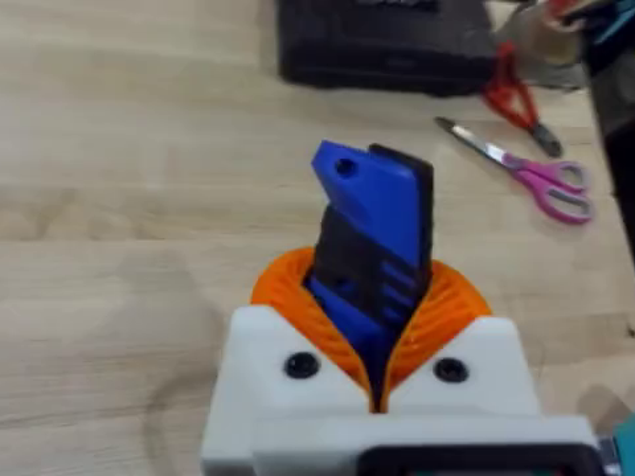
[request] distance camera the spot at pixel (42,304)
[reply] 39.2cm
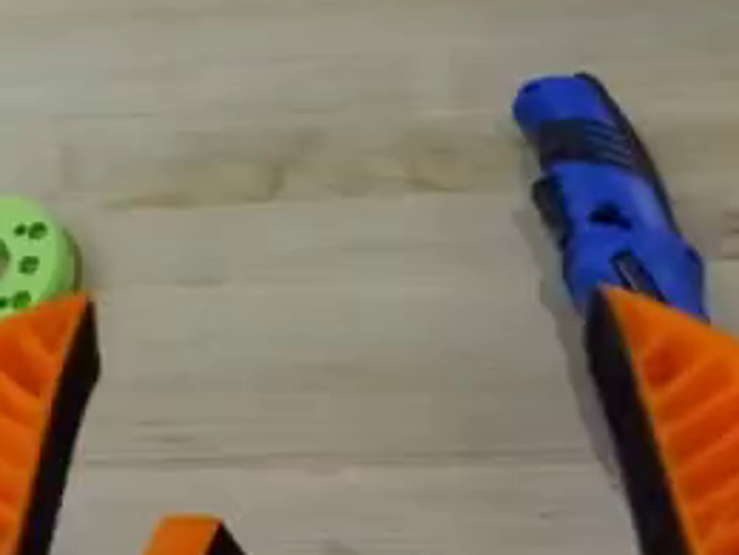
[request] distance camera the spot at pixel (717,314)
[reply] 45.2cm
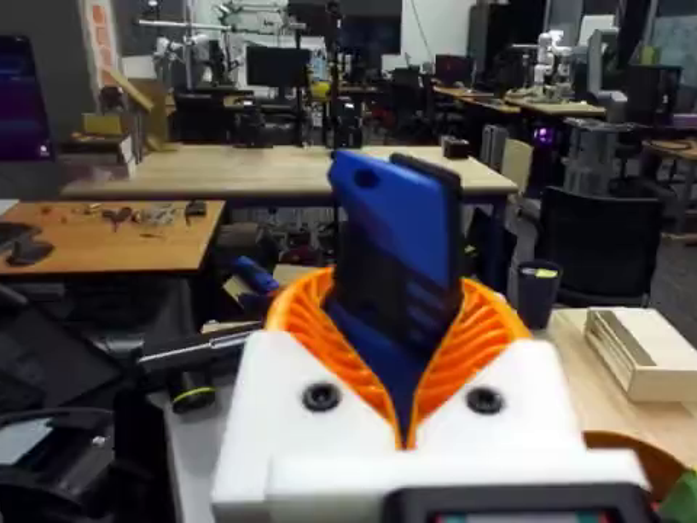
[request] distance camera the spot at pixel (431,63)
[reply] 567.4cm
